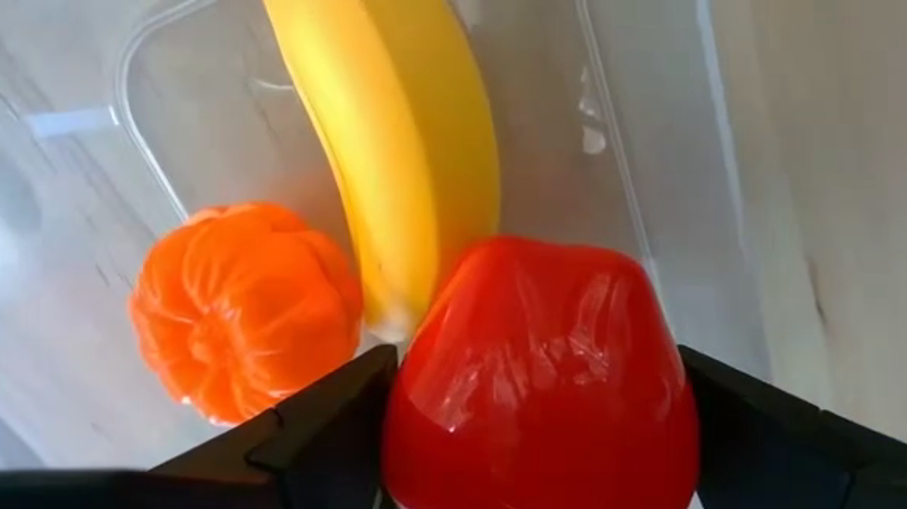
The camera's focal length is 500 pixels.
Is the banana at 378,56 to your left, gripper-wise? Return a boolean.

true

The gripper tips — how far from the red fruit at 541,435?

37mm

